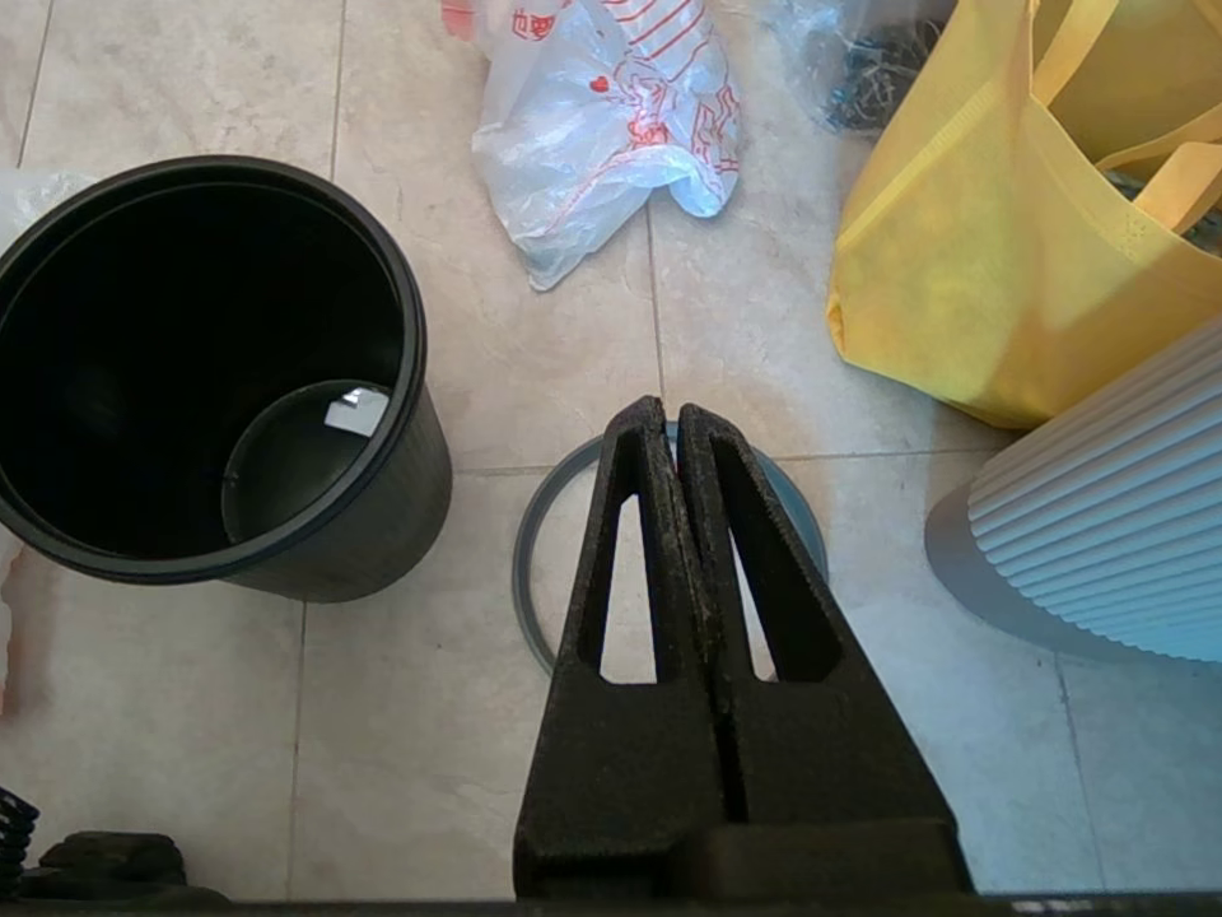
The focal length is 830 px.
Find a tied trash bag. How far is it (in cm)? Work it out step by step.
Pixel: (609, 103)
Endpoints: (472, 150), (734, 92)
Apparent size = sqrt((734 - 472)^2 + (150 - 92)^2) = 268 px
Real size: about 23.8 cm
Distance from the camera = focal length * real size / apparent size = 830 * 23.8 / 268 = 73.7 cm
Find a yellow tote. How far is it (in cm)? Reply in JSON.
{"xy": [1016, 278], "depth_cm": 56.1}
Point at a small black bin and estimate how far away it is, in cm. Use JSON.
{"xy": [195, 313], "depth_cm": 59.1}
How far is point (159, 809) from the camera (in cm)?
61.1
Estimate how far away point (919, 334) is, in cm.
65.1
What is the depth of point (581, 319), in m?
0.747
